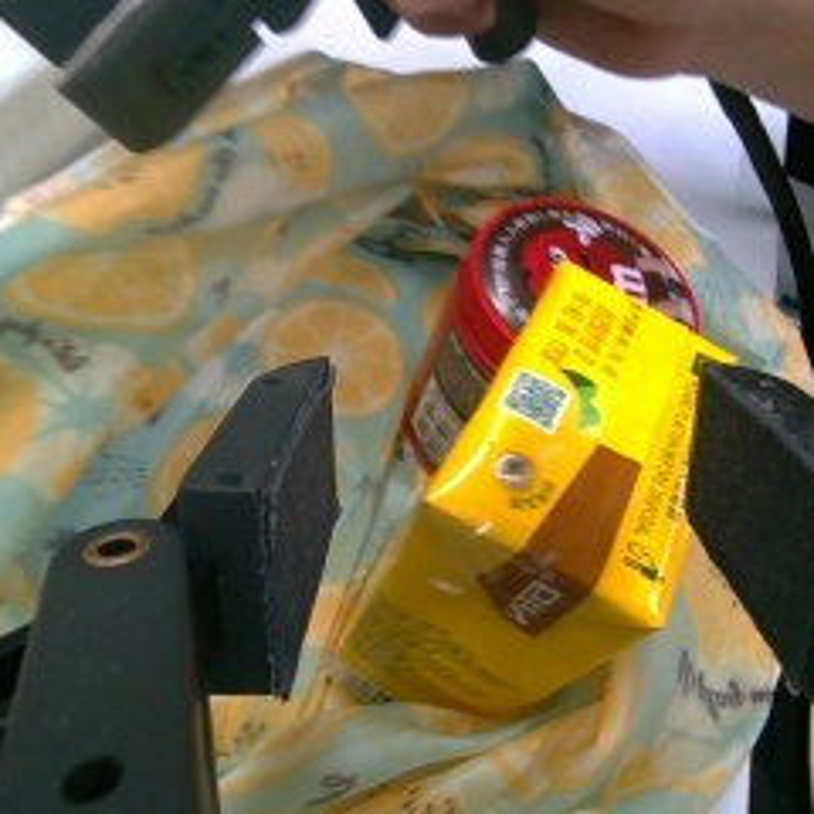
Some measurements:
1. What's the end-to-end length of the yellow carton at (524, 585)? Tell me briefly.
Probably 9.2 centimetres.
2. How wide is the yellow carton at (524, 585), for grasping purposes? Tell me briefly.
Best guess: 3.9 centimetres.
3. Pick the nearer of the red-lidded jar at (547, 228) and the yellow carton at (524, 585). Tell me briefly.
The yellow carton is in front.
